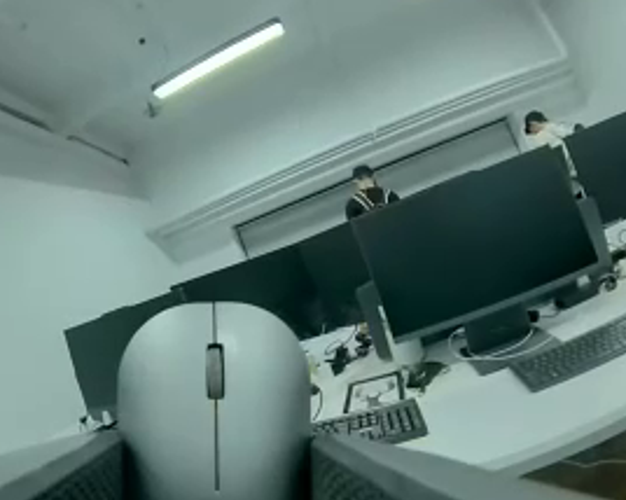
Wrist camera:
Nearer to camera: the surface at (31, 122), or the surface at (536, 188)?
The surface at (536, 188)
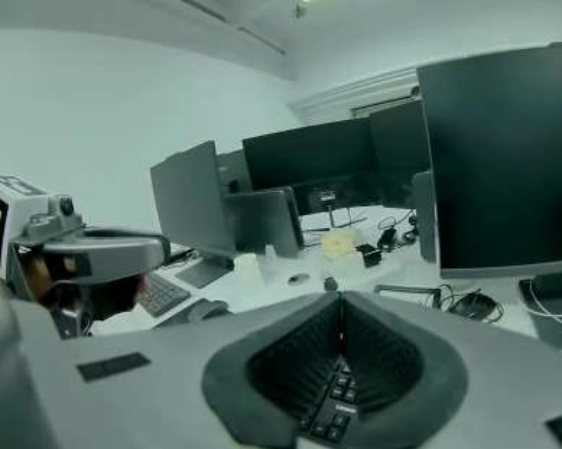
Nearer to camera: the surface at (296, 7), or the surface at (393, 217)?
The surface at (393, 217)
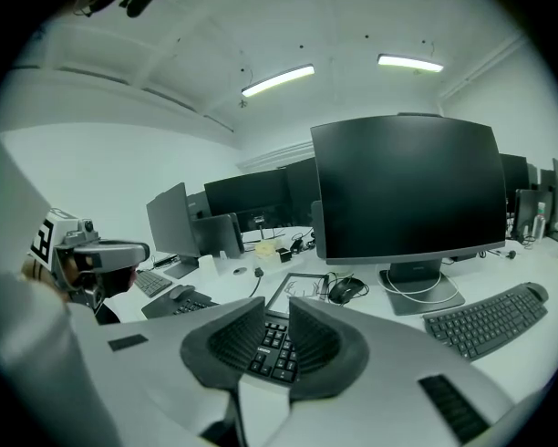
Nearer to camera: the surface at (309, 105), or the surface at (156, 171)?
The surface at (156, 171)
